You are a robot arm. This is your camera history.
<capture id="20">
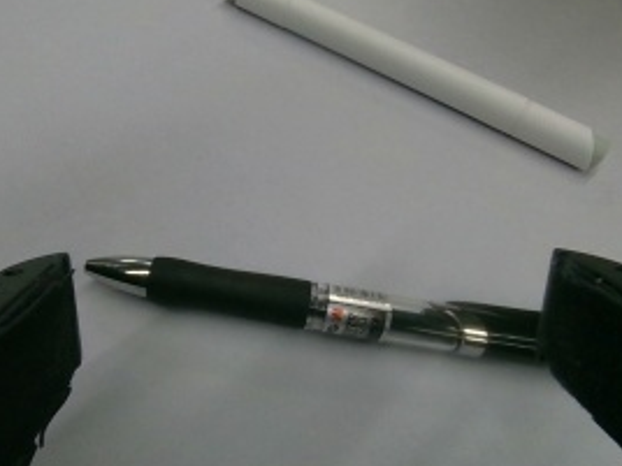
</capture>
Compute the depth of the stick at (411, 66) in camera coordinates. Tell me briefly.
7.0 in from the camera.
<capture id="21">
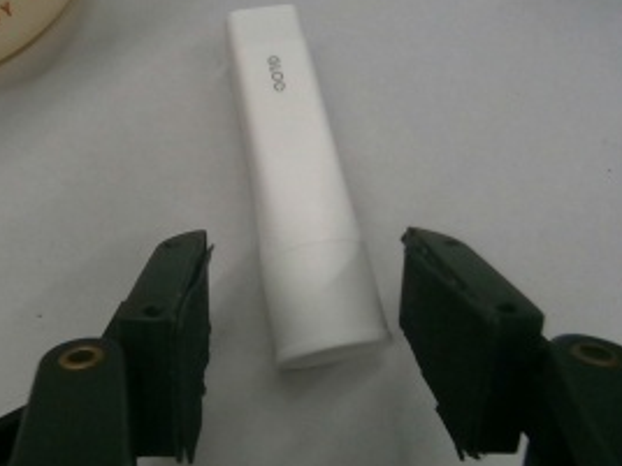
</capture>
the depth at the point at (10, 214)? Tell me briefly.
The point at (10, 214) sits about 4.7 in away.
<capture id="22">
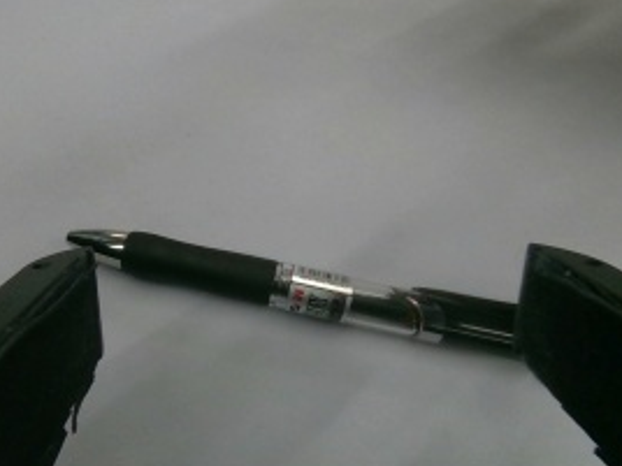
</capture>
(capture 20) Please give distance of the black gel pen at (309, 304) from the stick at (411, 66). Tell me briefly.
Somewhere around 4.0 in.
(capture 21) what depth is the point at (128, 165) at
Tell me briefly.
5.0 in from the camera.
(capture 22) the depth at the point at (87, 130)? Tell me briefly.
The point at (87, 130) sits about 5.7 in away.
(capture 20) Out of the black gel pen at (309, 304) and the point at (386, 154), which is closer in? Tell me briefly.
The nearer one is the black gel pen at (309, 304).
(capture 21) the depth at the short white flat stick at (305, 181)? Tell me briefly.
That's 4.3 in.
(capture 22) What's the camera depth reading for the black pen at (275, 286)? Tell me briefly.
Depth: 4.9 in.
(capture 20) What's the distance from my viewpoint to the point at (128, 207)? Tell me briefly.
Roughly 5.2 in from the viewpoint.
